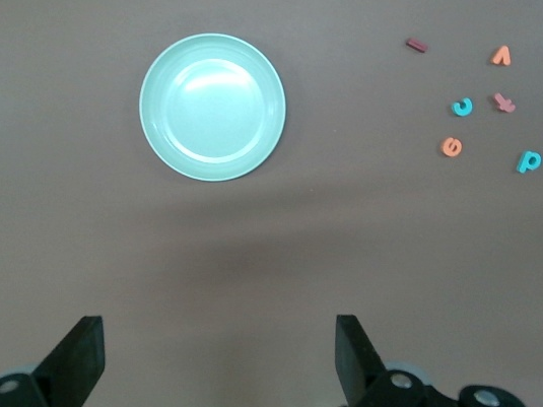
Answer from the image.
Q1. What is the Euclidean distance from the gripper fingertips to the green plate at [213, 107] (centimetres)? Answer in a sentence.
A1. I'd put it at 41.7 cm.

